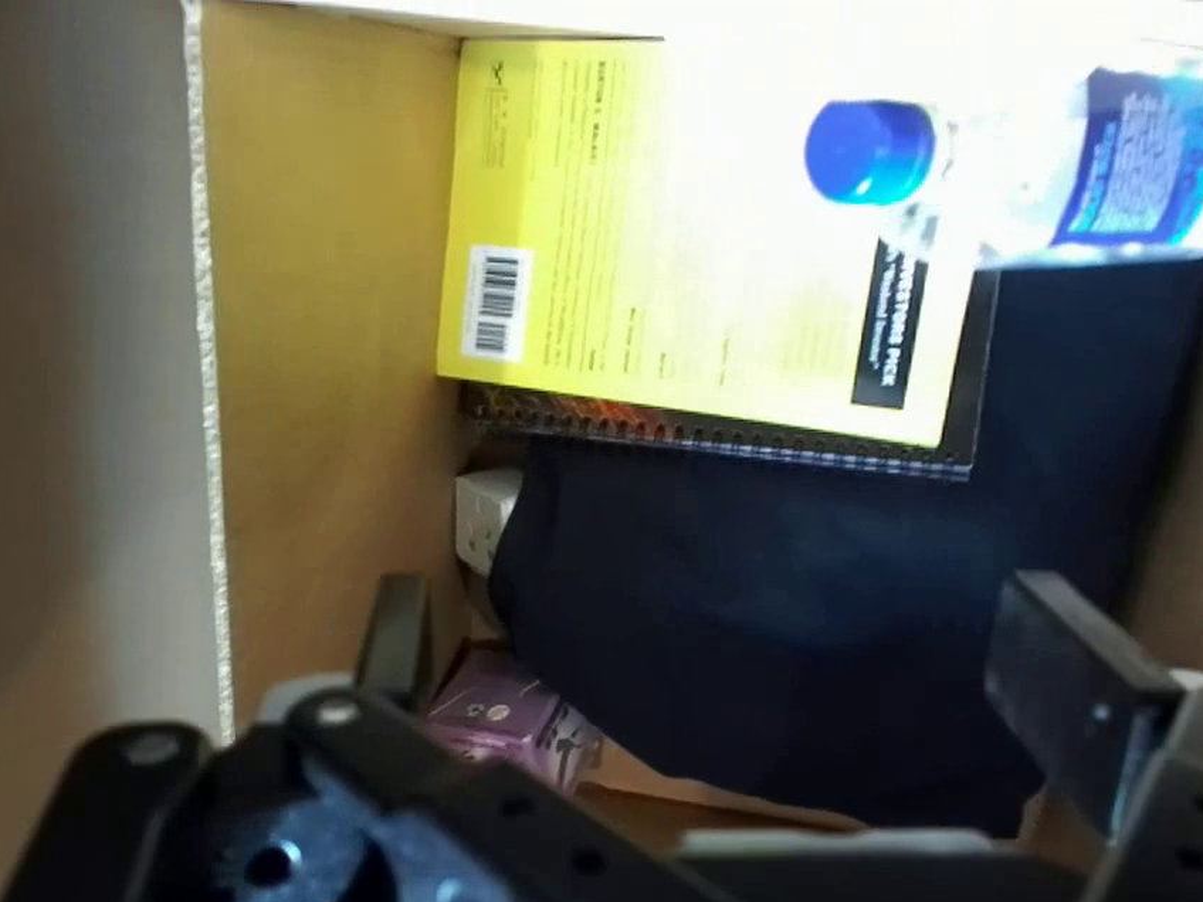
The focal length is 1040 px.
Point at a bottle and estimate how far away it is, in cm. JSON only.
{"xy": [1118, 172], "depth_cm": 30.0}
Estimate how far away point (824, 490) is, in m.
0.447
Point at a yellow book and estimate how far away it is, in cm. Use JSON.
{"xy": [664, 281], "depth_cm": 41.5}
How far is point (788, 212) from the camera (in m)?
0.394
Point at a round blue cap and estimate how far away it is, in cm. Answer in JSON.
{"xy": [873, 139], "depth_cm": 27.8}
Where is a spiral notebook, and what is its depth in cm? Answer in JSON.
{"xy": [512, 409], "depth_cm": 47.5}
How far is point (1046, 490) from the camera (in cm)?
42.7
